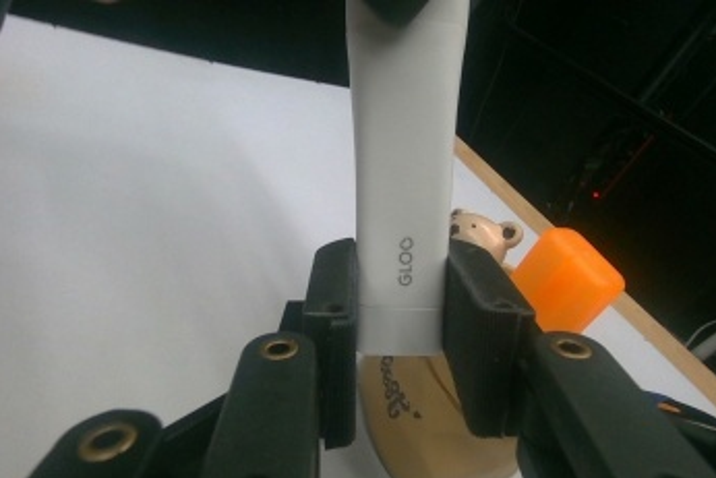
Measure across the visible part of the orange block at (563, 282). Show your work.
Actual span ≈ 2.7 cm
Endpoints: (531, 249), (597, 318)
Span in the image = √((597 - 531)² + (318 - 249)²) = 95 px
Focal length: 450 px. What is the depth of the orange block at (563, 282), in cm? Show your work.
Depth = focal length · actual span / span in the image = 450 · 2.7 / 95 = 12.8 cm
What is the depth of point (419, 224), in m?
0.09
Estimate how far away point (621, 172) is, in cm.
191.9
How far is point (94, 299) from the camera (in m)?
0.20
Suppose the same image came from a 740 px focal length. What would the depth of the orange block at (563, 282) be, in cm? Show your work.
Depth = focal length · actual span / span in the image = 740 · 2.7 / 95 = 21.0 cm
